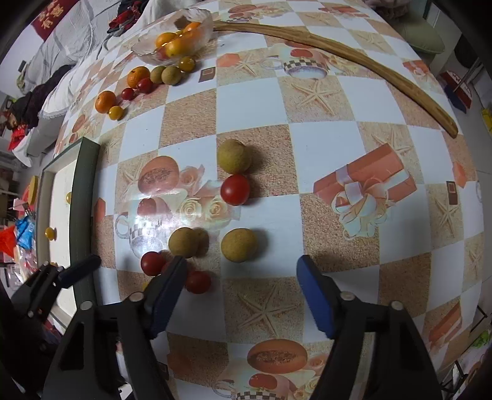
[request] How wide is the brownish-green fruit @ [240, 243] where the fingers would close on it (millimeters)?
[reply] 25 millimeters
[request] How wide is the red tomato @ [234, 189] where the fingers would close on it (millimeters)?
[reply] 21 millimeters
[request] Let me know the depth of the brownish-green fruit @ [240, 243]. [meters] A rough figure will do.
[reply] 0.12 meters
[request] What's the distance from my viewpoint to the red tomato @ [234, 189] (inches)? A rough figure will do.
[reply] 5 inches
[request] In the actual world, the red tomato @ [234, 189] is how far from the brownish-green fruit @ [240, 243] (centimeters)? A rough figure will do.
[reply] 4 centimeters
